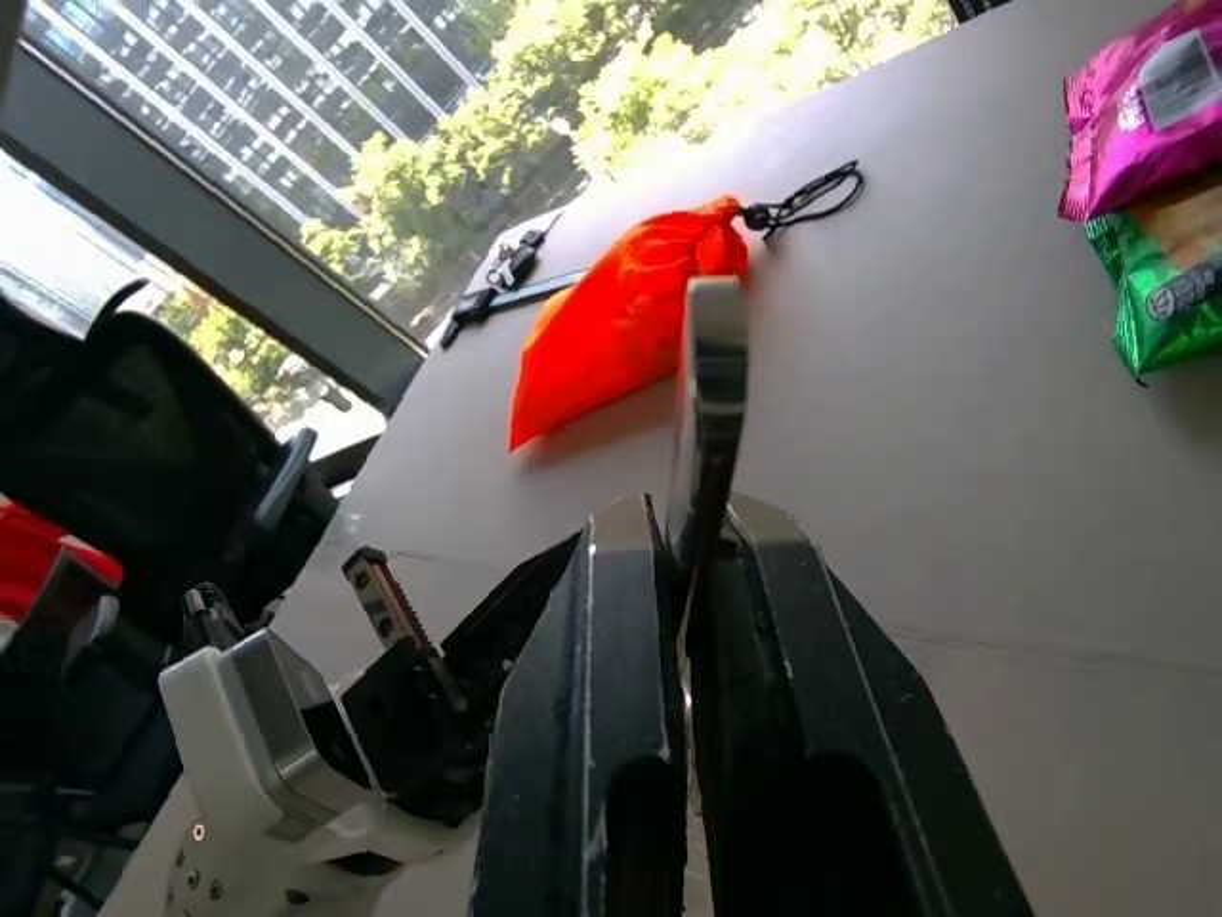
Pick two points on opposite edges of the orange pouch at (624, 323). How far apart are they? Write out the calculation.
Real size ≈ 19.4 cm
Endpoints: (510, 423), (732, 230)
Apparent size = √((732 − 510)² + (423 − 230)²) = 294 px
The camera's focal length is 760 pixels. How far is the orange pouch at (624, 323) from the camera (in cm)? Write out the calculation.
Depth = focal length × real size ÷ apparent size = 760 × 19.4 ÷ 294 = 50.1 cm
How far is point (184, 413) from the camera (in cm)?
93.3
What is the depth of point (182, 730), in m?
0.202
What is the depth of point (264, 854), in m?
0.211
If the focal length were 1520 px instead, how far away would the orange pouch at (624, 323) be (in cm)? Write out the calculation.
Depth = focal length × real size ÷ apparent size = 1520 × 19.4 ÷ 294 = 100.3 cm
